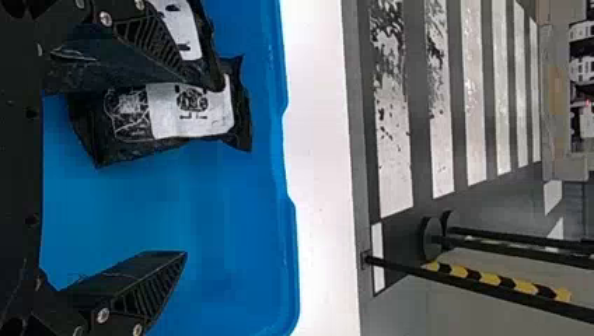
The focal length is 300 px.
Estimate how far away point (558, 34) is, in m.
5.456
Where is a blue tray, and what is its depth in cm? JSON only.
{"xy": [195, 199], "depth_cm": 28.9}
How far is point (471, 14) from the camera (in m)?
2.873
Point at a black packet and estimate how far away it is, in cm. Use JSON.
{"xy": [118, 130], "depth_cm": 21.8}
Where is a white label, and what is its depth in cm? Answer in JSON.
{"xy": [191, 111], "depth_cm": 24.0}
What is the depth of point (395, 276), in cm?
193.9
